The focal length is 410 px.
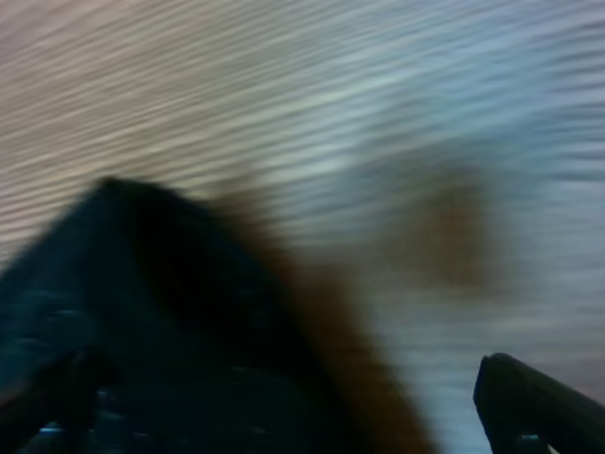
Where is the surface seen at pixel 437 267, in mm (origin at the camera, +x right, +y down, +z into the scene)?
(42, 13, 130)

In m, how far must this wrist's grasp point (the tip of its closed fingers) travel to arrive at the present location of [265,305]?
0.05

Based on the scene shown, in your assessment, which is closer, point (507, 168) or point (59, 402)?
point (59, 402)

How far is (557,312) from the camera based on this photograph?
120 mm

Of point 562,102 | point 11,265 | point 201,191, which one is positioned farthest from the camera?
point 11,265

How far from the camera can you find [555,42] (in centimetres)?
11.6

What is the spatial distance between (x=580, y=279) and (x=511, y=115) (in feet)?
0.17

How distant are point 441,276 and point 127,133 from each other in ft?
0.42

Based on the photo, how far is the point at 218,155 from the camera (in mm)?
149

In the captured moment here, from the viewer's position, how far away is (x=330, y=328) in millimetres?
141

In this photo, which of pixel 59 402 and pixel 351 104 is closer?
pixel 59 402

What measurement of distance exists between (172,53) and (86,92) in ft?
0.14

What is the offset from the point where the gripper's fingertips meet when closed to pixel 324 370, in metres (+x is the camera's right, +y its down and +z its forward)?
(0.012, 0.015, 0.047)

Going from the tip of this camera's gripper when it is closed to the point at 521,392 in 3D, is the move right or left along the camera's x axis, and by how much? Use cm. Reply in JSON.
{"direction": "right", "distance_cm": 4.6}

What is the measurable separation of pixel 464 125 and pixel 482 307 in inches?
2.17

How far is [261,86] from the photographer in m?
0.14

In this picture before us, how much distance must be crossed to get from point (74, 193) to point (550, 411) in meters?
0.18

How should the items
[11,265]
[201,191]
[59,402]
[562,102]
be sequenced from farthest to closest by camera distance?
[11,265] > [201,191] > [562,102] > [59,402]

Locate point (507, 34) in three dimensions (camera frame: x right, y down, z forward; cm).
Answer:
(5.9, -5.6, 12.0)

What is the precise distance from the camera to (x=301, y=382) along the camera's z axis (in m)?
0.14

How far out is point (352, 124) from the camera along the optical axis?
13.4 cm

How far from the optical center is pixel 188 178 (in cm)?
15.3

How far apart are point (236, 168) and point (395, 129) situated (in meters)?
0.06

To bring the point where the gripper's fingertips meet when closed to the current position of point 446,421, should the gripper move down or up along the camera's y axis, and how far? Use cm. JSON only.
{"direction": "down", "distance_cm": 2.7}

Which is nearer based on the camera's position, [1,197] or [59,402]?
[59,402]

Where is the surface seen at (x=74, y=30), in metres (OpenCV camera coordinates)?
(-0.095, -0.082, 0.165)

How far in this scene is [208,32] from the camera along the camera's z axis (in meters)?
0.15
